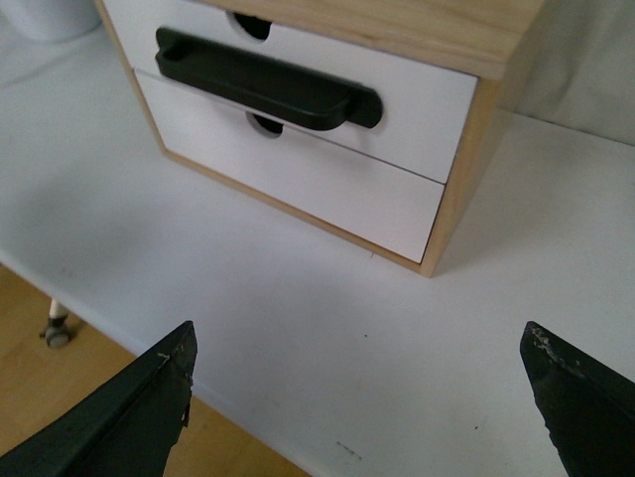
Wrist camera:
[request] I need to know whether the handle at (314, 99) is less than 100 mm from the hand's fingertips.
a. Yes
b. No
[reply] b.
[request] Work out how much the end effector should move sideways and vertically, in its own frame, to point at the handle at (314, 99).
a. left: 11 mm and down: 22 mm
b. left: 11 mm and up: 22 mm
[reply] b.
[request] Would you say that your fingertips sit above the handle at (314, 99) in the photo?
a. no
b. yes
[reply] a.
